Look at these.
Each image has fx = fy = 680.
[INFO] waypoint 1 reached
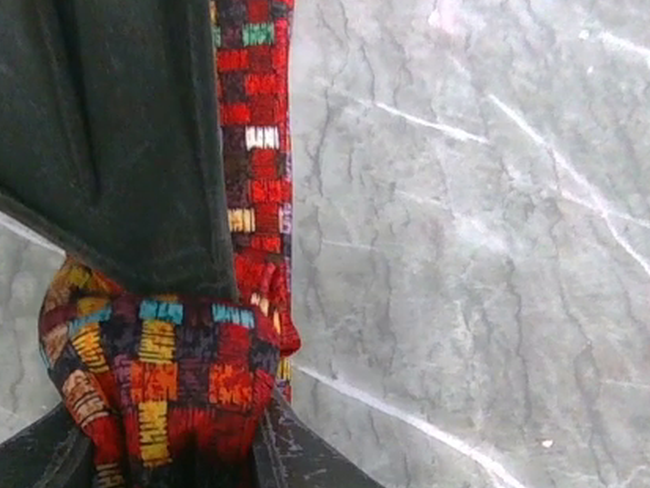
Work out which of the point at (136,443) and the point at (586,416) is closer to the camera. The point at (136,443) is closer.
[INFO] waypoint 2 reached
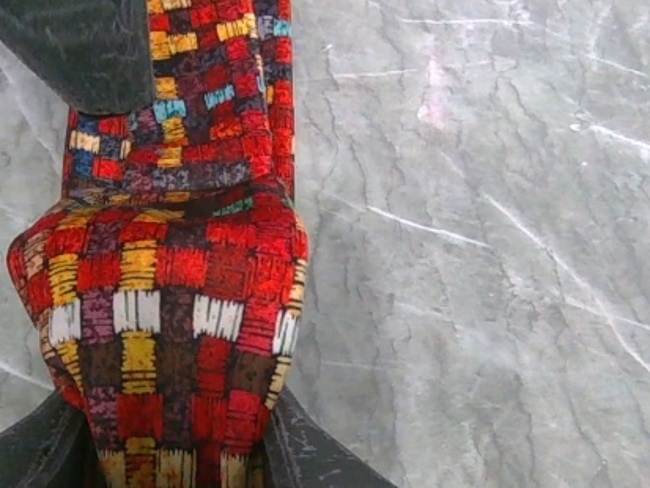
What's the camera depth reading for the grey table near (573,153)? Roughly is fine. About 20 cm.
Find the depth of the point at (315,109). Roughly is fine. Close to 19 cm.
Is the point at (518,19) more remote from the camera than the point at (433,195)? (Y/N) Y.
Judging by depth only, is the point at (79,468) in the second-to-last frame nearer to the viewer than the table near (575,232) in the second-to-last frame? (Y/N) Y.
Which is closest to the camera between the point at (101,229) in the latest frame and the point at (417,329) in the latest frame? Looks like the point at (101,229) in the latest frame.
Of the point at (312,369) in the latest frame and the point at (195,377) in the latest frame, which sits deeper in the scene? I think the point at (312,369) in the latest frame.
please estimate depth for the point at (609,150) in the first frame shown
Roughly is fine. Roughly 19 cm from the viewpoint.
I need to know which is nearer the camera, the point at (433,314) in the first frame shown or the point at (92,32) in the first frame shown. Pretty sure it's the point at (92,32) in the first frame shown.
